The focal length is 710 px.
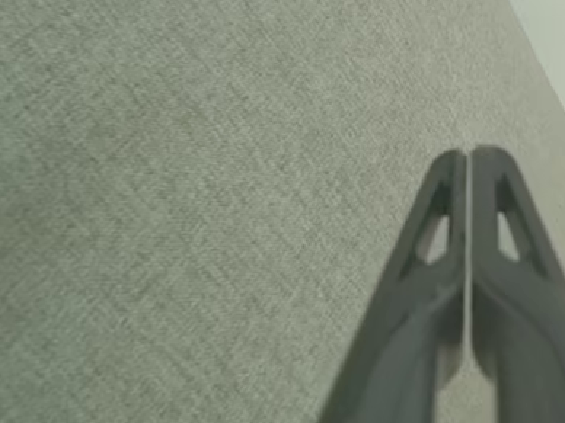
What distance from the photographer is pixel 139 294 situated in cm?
19.1

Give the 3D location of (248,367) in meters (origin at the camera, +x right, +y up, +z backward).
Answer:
(-0.008, -0.043, -0.209)

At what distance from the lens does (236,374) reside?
0.675 ft

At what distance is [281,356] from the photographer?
0.218 metres

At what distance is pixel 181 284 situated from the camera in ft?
0.655

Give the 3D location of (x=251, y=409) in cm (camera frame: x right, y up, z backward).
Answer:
(-0.7, -5.4, -20.6)

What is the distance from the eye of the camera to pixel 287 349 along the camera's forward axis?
0.722 feet

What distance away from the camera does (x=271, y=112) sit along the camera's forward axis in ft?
0.790

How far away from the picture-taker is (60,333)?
17.6cm

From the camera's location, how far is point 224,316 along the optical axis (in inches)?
8.16

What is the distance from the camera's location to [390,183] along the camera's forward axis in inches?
10.93

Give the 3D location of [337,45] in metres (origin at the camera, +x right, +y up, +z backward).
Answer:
(0.021, 0.065, -0.275)

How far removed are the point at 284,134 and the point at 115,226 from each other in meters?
0.072
